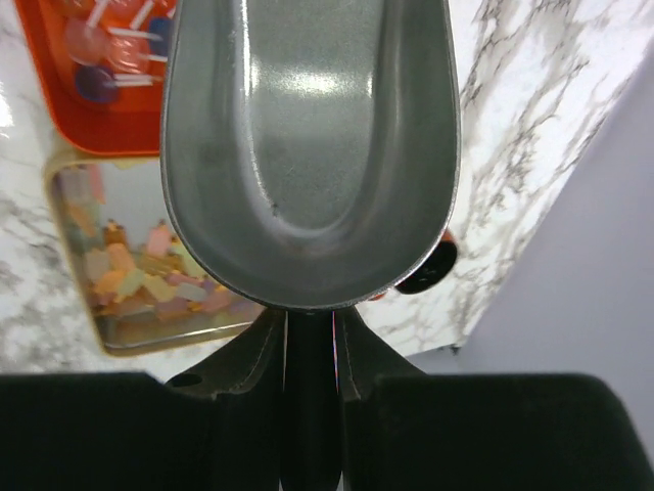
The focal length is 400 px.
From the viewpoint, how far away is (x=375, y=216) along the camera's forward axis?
119 millimetres

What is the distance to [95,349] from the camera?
1.258 feet

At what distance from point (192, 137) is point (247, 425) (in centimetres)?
7.5

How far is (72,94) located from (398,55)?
0.198 meters

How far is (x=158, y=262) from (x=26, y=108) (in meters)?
0.138

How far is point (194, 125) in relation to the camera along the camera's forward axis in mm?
105

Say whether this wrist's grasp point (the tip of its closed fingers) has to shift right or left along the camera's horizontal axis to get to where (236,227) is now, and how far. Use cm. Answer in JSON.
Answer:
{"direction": "left", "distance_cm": 2.0}

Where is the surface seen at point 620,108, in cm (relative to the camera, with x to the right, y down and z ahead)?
(32.0, -15.2, 43.5)

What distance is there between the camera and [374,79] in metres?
0.118

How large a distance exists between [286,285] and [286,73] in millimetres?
62

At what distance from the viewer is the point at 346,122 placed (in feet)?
0.394

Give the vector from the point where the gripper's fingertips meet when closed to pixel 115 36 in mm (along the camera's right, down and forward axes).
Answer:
(-111, -135, 68)

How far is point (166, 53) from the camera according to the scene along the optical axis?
0.762 ft

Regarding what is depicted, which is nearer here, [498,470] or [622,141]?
[498,470]

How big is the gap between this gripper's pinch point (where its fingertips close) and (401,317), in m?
0.433

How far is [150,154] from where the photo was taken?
0.721ft

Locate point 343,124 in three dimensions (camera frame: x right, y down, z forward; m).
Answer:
(0.004, -0.037, 0.120)

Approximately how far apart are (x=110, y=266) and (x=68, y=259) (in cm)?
4.7

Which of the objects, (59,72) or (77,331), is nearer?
(59,72)

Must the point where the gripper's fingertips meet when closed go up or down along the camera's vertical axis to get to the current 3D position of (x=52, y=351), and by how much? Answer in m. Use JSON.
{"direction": "down", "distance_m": 0.075}

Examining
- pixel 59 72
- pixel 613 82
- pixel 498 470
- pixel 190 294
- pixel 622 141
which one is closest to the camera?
pixel 498 470

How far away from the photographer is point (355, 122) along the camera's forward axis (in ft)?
0.394

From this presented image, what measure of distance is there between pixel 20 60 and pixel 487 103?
34.6 centimetres

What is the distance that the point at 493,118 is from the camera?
0.376m

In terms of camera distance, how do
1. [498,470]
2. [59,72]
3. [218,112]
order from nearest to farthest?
[498,470] < [218,112] < [59,72]

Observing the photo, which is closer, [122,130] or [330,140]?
[330,140]

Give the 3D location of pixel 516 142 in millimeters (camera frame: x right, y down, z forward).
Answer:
(193, -108, 412)
